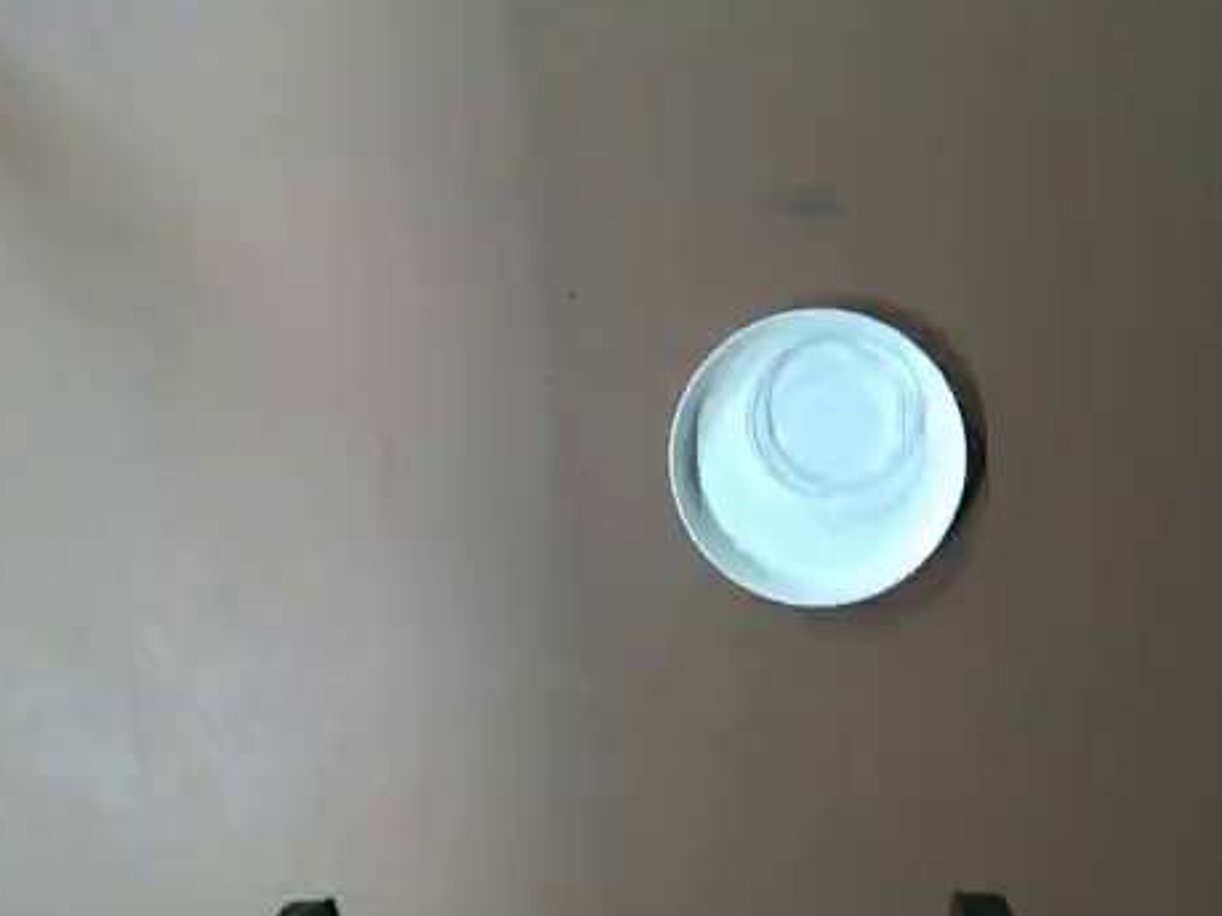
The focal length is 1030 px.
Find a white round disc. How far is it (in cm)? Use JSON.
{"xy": [818, 454], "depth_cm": 65.7}
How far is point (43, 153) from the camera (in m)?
0.660
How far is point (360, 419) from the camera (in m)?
0.670
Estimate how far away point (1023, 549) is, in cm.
66.1
